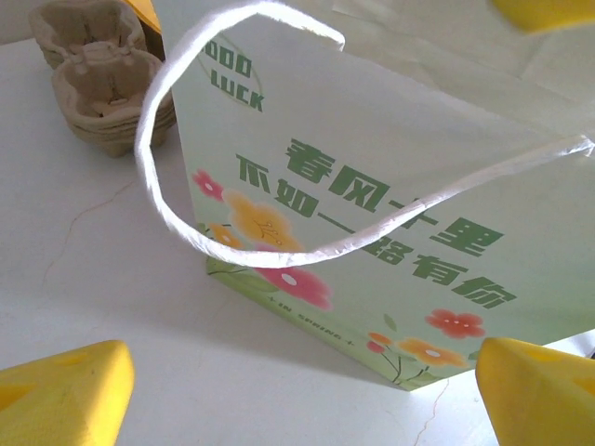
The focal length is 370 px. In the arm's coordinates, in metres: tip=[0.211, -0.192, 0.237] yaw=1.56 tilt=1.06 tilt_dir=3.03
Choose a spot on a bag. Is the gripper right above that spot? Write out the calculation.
Bag: at (312, 144)
Where the gripper would land: (256, 434)
Gap right in the image ~ 0.004 m
Gap up in the image ~ 0.077 m
Image right, in the arm's axes = (cos(yaw), sin(yaw)) = (cos(1.56), sin(1.56)) = (0.011, 1.000)
Image up, in the arm's axes = (-sin(yaw), cos(yaw)) = (-1.000, 0.011)
Move = gap right * image right + gap up * image up = 0.004 * (0.011, 1.000) + 0.077 * (-1.000, 0.011) = (-0.077, 0.005) m
New position = tip + move = (0.211, -0.192) + (-0.077, 0.005) = (0.134, -0.187) m
Length of the move = sqrt((-0.077)**2 + 0.005**2) = 0.077 m
Lined up (within 0.02 m)? 0.077 >= 0.02, so no
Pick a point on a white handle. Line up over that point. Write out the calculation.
White handle: at (228, 18)
Where the gripper would land: (256, 434)
Gap right in the image ~ -0.025 m
Gap up in the image ~ 0.052 m
Image right, in the arm's axes = (cos(yaw), sin(yaw)) = (cos(1.56), sin(1.56)) = (0.011, 1.000)
Image up, in the arm's axes = (-sin(yaw), cos(yaw)) = (-1.000, 0.011)
Move = gap right * image right + gap up * image up = -0.025 * (0.011, 1.000) + 0.052 * (-1.000, 0.011) = (-0.052, -0.024) m
New position = tip + move = (0.211, -0.192) + (-0.052, -0.024) = (0.159, -0.216) m
Length of the move = sqrt((-0.052)**2 + (-0.024)**2) = 0.057 m
Lined up already (within 0.02 m)? 0.057 >= 0.02, so no
